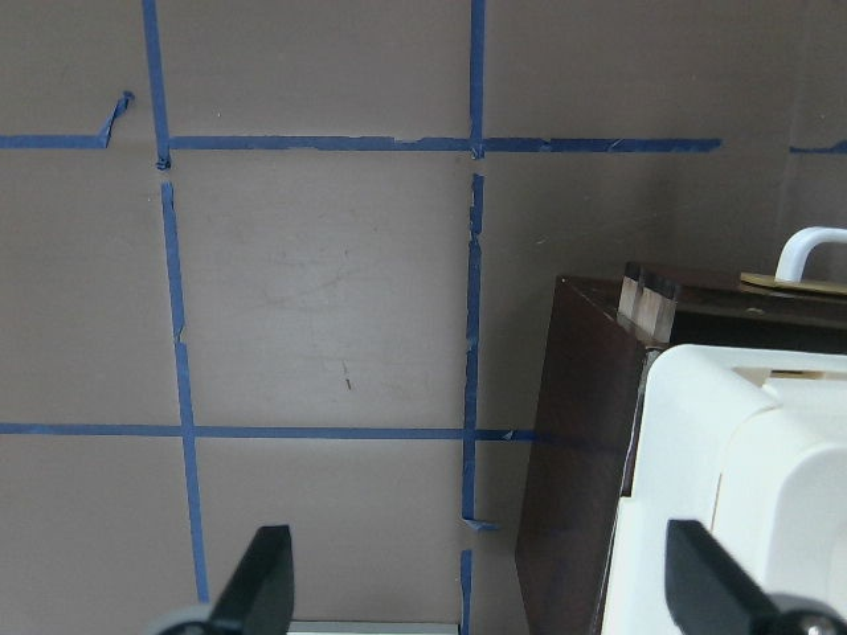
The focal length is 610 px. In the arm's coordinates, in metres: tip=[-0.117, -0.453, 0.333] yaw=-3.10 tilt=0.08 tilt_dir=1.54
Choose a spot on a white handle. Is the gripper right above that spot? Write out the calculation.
White handle: pixel (807, 238)
Where the gripper would land: (447, 308)
Gap right in the image: about 0.210 m
Gap up in the image: about 0.059 m
Image right, in the arm's axes = (cos(yaw), sin(yaw)) = (cos(-3.10), sin(-3.10)) = (-0.999, -0.042)
Image up, in the arm's axes = (-sin(yaw), cos(yaw)) = (0.042, -0.999)
Move = gap right * image right + gap up * image up = 0.210 * (-0.999, -0.042) + 0.059 * (0.042, -0.999) = (-0.207, -0.068) m
Target = tip + move = (-0.117, -0.453) + (-0.207, -0.068) = (-0.324, -0.521) m
Length of the move = sqrt((-0.207)^2 + (-0.068)^2) = 0.218 m
Lined up (within 0.02 m)? 0.218 >= 0.02, so no
